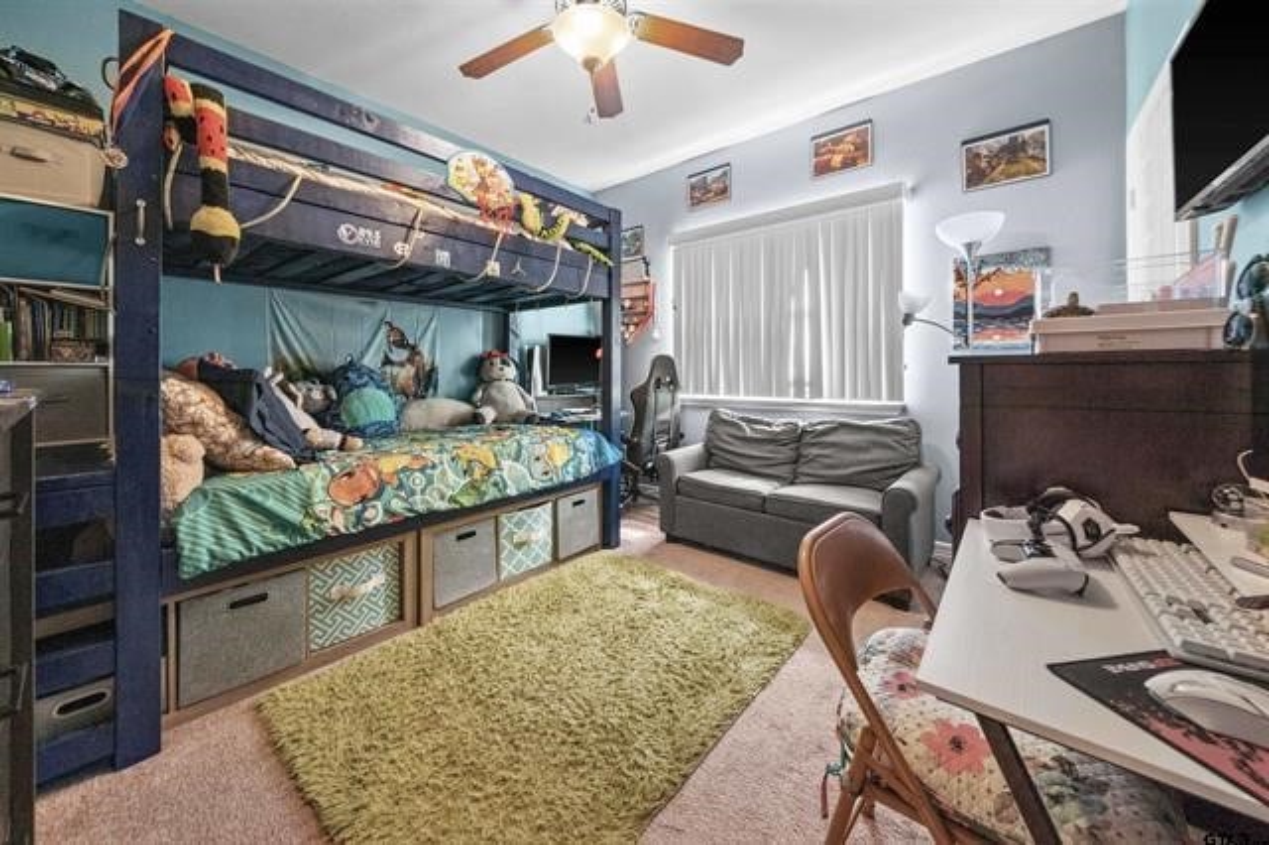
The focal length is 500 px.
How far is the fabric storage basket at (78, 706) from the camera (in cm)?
138.4
